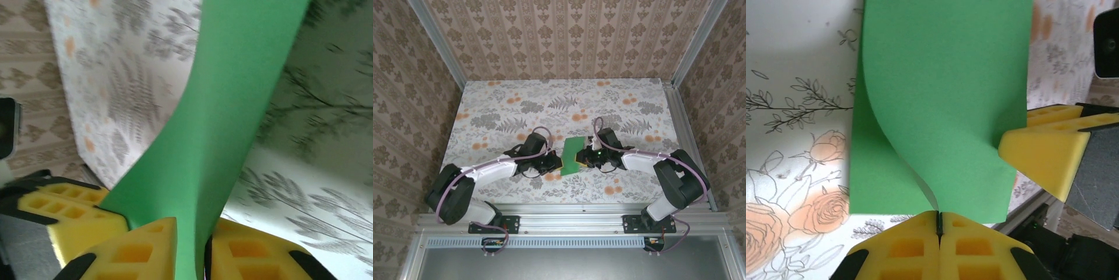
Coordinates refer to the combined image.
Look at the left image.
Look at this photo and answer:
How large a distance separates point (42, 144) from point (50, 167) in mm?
69

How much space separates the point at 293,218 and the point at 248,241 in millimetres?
64

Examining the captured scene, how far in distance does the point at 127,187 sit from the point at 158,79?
0.102 meters

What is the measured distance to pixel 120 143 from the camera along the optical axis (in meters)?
0.325

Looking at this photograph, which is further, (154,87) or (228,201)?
(154,87)

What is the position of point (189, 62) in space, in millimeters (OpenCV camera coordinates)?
(1, -55, 160)

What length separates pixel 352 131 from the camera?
0.089 m

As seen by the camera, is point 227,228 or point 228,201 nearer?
point 227,228

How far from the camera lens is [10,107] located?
0.469 ft

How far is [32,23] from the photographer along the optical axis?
0.552m

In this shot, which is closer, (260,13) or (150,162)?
(260,13)

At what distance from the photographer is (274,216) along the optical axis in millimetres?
131

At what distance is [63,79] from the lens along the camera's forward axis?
574mm

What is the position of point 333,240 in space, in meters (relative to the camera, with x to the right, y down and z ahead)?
(0.069, 0.047, 0.107)

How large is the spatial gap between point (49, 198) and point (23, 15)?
23.91 inches

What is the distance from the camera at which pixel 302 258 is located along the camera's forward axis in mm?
60

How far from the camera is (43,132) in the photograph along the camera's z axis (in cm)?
61.2

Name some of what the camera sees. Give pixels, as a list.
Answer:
- green sheet (227, 111)
